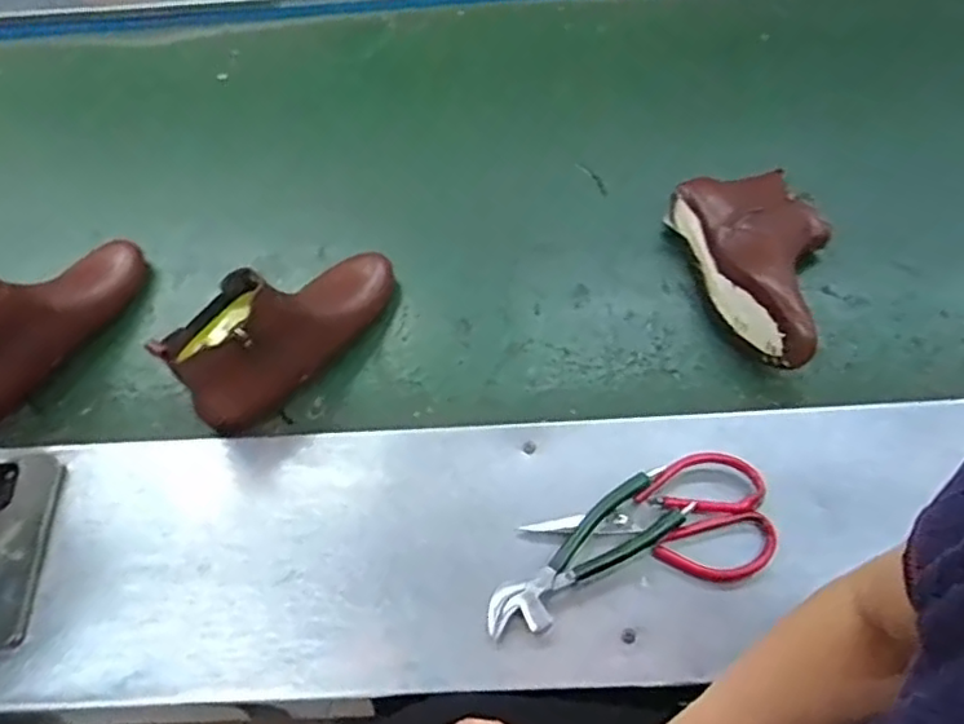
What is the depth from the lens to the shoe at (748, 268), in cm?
75.8
